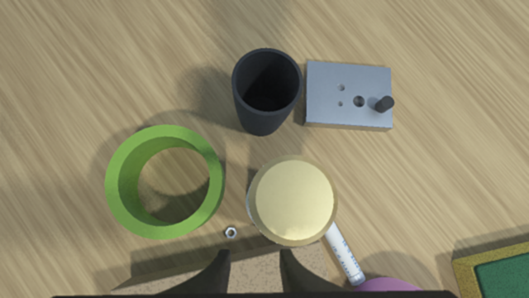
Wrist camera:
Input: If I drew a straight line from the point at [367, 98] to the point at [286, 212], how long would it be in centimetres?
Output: approximately 19.5 centimeters
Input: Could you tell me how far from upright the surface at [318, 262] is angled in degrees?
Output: approximately 90°
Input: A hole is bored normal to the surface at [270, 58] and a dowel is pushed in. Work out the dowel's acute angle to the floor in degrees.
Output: approximately 1°
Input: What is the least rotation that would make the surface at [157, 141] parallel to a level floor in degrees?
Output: approximately 90°
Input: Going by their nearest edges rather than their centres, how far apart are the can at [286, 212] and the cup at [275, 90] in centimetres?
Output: approximately 3.8 centimeters
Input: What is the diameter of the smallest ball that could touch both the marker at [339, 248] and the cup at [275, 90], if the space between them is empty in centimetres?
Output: approximately 6.7 centimeters
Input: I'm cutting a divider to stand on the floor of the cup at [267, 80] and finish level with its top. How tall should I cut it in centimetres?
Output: approximately 8.6 centimeters
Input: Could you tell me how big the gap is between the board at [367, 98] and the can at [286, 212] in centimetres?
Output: approximately 6.0 centimeters
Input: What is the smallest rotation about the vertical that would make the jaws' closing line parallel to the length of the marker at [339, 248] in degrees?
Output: approximately 62°
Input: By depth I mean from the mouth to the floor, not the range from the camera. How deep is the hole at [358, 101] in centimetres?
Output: approximately 1.5 centimeters
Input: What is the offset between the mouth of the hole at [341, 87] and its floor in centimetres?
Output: approximately 0.5 centimeters
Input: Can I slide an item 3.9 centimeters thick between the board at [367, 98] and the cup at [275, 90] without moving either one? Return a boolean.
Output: false
